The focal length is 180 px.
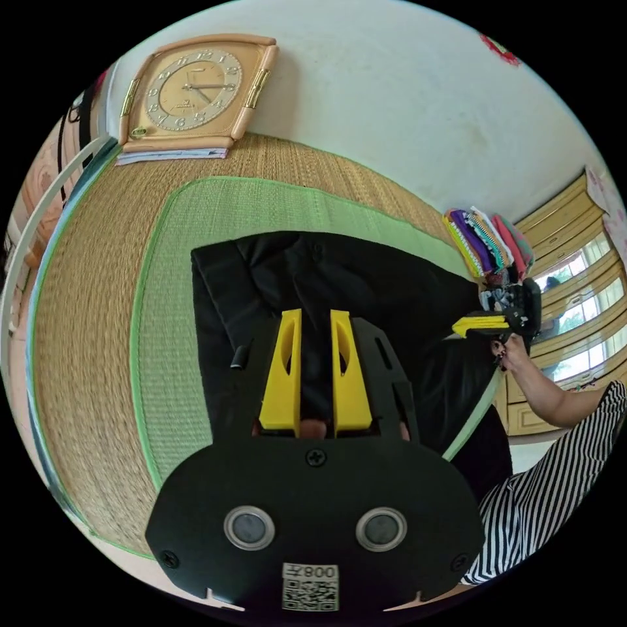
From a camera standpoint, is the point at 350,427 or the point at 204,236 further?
the point at 204,236

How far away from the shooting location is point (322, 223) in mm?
352

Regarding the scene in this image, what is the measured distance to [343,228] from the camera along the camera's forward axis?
1.229ft

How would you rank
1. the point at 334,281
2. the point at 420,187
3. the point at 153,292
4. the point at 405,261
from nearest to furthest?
the point at 153,292 < the point at 334,281 < the point at 405,261 < the point at 420,187

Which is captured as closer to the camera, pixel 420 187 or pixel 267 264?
pixel 267 264

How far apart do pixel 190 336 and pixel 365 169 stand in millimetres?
776

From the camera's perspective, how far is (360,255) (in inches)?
13.28

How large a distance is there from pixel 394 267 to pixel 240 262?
0.314 m

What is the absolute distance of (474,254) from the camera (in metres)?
0.728

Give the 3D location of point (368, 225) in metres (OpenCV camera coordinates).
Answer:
(0.131, -0.240, 0.421)

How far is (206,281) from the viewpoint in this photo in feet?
0.653

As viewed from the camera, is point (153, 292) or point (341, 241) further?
point (341, 241)

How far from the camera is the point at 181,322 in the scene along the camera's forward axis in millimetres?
196

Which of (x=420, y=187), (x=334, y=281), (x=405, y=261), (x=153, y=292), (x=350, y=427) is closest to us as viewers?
(x=350, y=427)

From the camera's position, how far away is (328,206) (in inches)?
14.87

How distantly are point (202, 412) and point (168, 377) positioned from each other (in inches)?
2.31

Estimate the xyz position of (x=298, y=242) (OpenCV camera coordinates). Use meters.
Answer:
(-0.031, -0.124, 0.279)

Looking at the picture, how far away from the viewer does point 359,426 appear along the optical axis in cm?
6.2

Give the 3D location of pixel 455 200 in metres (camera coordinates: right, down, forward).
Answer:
(0.779, -0.675, 0.723)

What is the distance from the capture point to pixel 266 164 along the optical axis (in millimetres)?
346

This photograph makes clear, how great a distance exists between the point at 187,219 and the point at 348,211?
355 mm

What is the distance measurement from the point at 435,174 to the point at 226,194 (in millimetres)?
890

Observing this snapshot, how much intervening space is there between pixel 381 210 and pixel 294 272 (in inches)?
16.50
